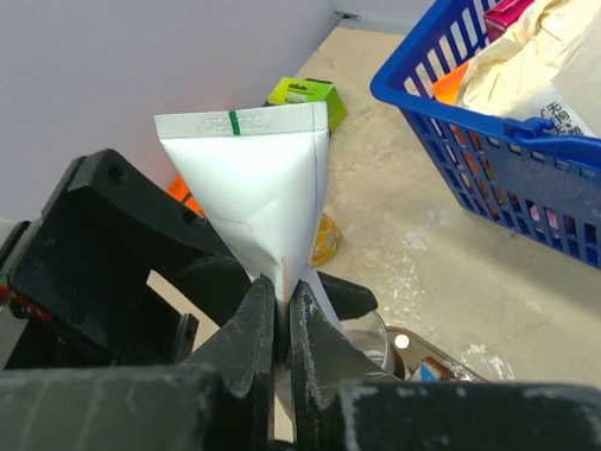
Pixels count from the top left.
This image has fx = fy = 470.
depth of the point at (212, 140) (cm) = 11.8
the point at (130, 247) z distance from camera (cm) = 17.8
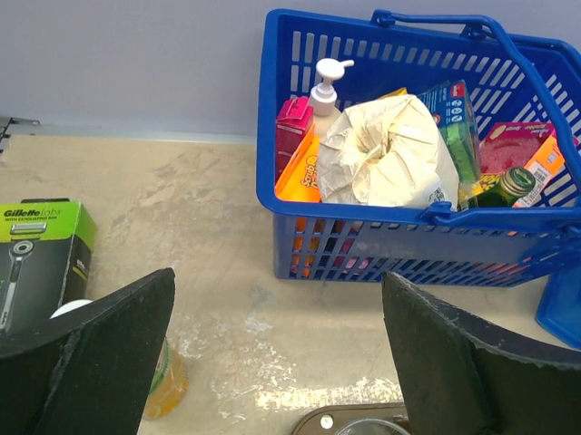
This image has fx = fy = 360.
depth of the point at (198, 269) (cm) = 43.3
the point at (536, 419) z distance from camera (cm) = 5.7
